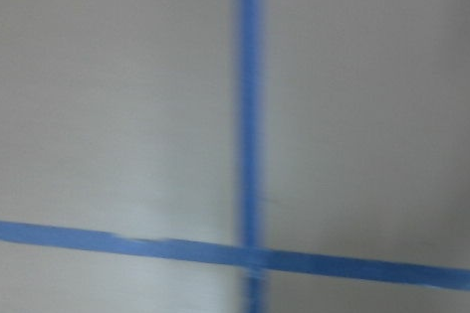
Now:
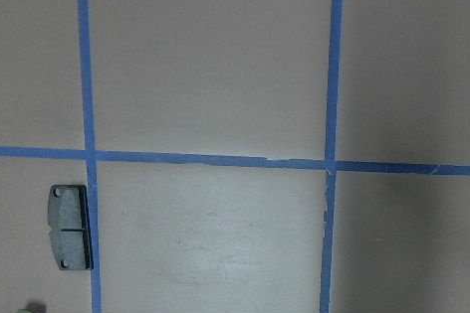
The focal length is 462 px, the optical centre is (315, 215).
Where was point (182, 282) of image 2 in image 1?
out of view
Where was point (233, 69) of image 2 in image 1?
[65, 45]
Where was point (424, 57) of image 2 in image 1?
out of view
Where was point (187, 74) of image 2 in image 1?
out of view
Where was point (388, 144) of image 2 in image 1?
[398, 224]
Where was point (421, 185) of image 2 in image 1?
[464, 312]
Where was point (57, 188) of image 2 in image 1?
out of view
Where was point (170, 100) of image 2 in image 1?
out of view
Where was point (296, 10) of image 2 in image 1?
out of view
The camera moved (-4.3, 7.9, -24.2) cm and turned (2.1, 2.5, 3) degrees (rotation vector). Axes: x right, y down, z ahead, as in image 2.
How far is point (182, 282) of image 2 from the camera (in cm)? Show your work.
Match in image 1: out of view, so can't triangulate
Depth by eye: about 48.1 cm
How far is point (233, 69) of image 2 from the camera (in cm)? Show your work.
Match in image 1: (65, 45)
Lens distortion: small
Without the rotation = (65, 45) rotated by (-2.1, -2.5, -3) degrees = (33, 74)
Disparity in x = 33 - 233 = -200 px
Pixels from centre = 33 - 315 = -282 px
Depth = (focal length * move right - pixels from centre * move ahead) / disparity = (462 * (-4.3) - (-282) * (-24.2)) / (-200) = (-1986.6 - 6824.4) / (-200) = -8811 / (-200) = 44.1 cm
